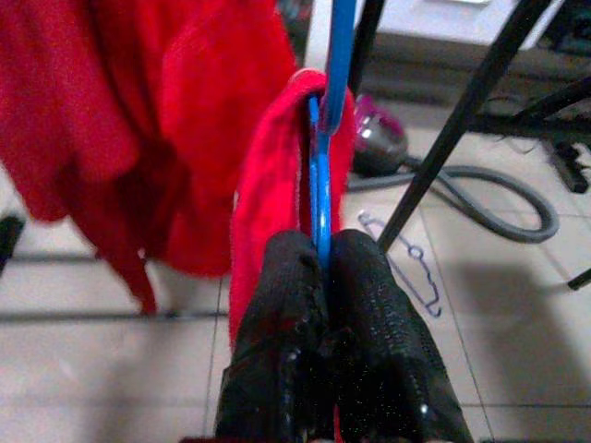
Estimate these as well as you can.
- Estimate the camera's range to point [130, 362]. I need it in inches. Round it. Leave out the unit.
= 29
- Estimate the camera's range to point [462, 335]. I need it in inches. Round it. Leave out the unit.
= 33
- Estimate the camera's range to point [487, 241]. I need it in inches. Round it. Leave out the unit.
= 40
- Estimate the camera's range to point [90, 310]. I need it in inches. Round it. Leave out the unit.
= 31
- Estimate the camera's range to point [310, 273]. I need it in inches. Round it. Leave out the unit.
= 3
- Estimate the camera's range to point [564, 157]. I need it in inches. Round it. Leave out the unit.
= 50
